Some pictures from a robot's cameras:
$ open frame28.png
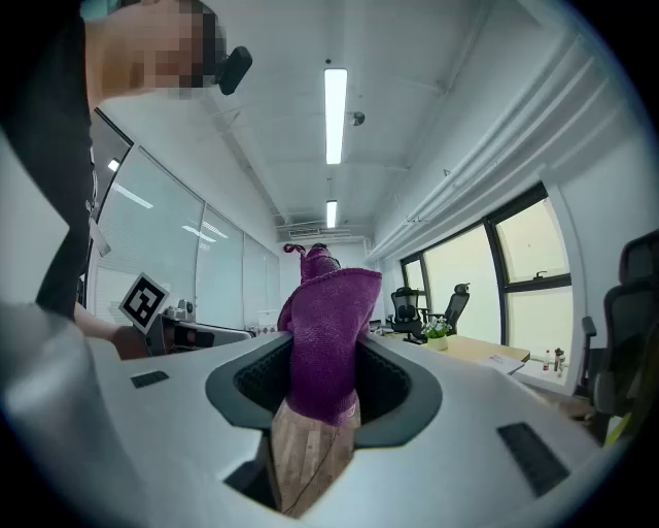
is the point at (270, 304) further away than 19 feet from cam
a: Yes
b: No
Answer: b
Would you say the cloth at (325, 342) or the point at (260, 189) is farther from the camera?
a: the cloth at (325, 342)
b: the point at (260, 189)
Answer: b
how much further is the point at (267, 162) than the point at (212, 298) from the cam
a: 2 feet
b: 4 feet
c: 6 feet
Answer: a
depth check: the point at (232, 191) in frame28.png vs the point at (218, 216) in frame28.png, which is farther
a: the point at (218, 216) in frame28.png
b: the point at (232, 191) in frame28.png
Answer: b
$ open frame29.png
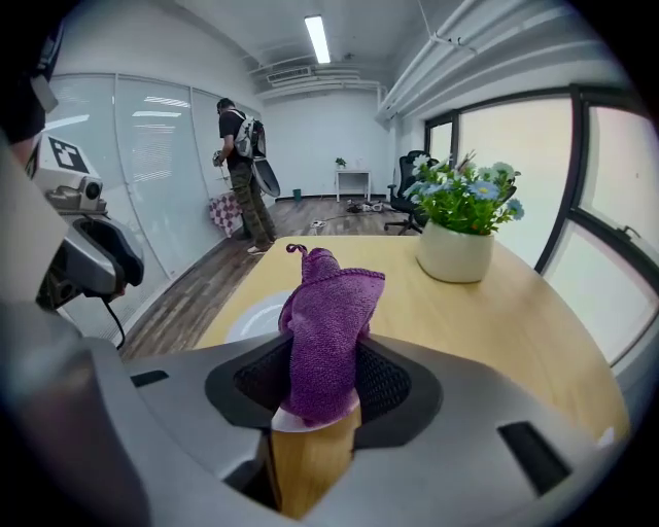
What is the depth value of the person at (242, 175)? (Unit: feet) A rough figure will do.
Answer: 4 feet.
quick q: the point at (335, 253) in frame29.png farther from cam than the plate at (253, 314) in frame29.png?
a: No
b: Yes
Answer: b
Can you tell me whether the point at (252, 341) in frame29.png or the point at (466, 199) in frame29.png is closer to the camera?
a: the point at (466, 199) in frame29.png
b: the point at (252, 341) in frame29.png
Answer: b
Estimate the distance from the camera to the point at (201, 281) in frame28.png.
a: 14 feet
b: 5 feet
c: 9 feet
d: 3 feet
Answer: b
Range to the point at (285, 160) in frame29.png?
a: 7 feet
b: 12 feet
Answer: b
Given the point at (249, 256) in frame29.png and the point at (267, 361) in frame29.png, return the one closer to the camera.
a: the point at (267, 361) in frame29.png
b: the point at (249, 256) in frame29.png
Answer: a
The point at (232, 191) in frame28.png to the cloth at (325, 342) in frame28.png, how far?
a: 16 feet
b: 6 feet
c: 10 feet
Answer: c
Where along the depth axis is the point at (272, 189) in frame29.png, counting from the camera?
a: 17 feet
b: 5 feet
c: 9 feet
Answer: b
